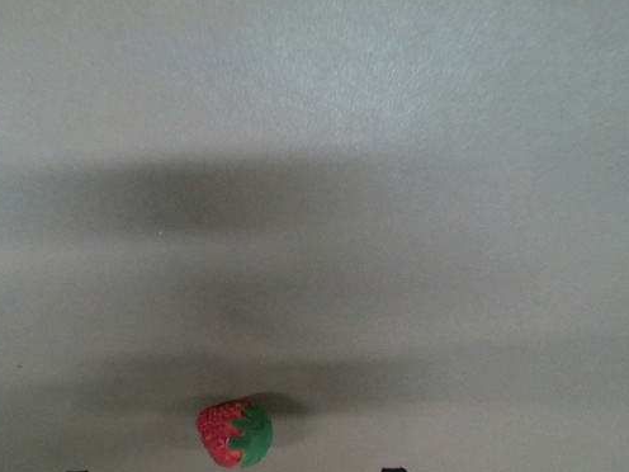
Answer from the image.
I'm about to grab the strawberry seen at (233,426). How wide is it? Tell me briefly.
That'd be about 3.2 cm.

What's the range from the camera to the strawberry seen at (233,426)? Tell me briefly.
22.9 cm or so.

